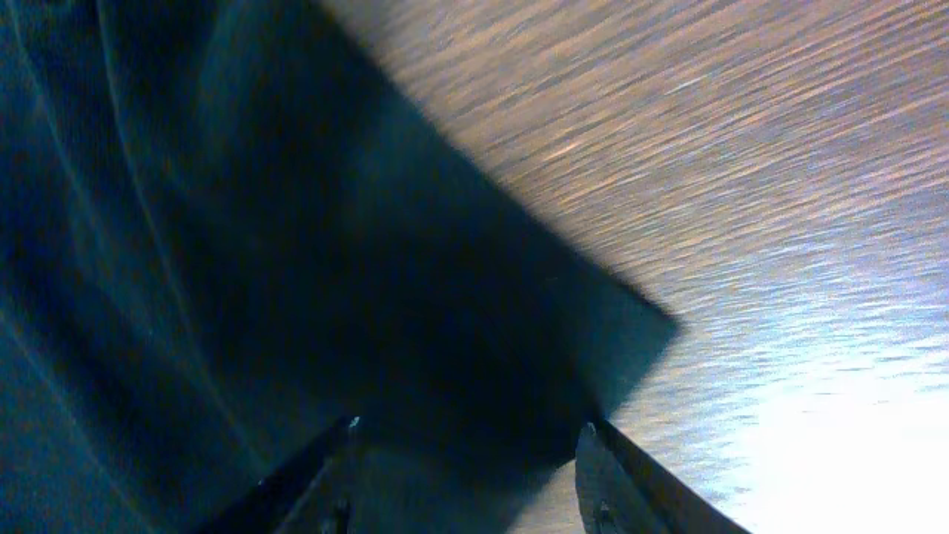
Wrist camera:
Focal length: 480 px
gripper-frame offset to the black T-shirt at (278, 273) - 5.2 cm to the left, 1.6 cm up and 4.4 cm forward.
